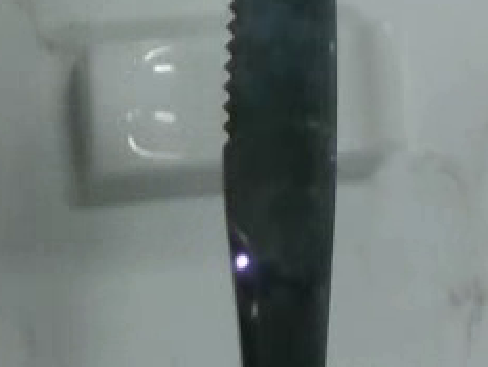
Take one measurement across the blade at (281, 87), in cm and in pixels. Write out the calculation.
Actual span ≈ 1.4 cm
Edges: (230, 87), (334, 88)
Span in pixels = √((334 − 230)² + (88 − 87)²) = 104 px
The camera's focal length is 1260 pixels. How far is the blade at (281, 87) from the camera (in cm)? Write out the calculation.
Depth = focal length × actual span ÷ span in pixels = 1260 × 1.4 ÷ 104 = 17.0 cm
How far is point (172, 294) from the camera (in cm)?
29.8
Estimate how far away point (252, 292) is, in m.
0.176
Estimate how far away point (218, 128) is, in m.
0.294
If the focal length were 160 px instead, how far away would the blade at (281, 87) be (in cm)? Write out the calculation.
Depth = focal length × actual span ÷ span in pixels = 160 × 1.4 ÷ 104 = 2.2 cm
